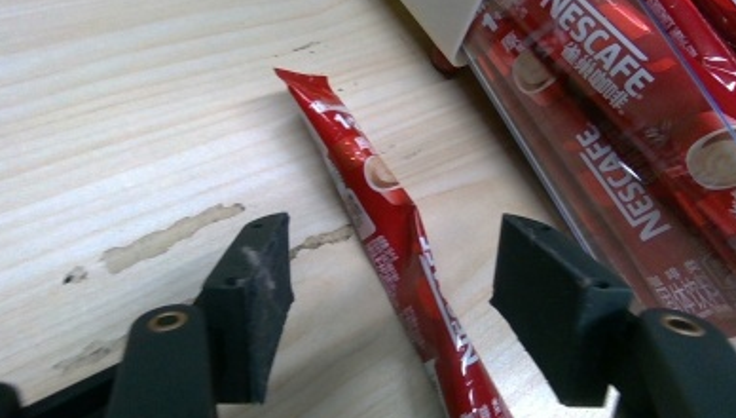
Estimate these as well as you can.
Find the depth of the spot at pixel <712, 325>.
The spot at pixel <712, 325> sits about 6.4 cm away.
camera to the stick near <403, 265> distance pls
Depth: 13.0 cm.
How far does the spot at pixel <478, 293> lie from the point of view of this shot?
It's 14.2 cm away.
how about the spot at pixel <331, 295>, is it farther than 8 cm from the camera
yes
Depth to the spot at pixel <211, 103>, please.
It's 15.4 cm away.
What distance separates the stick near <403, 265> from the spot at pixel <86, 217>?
About 10.1 cm.
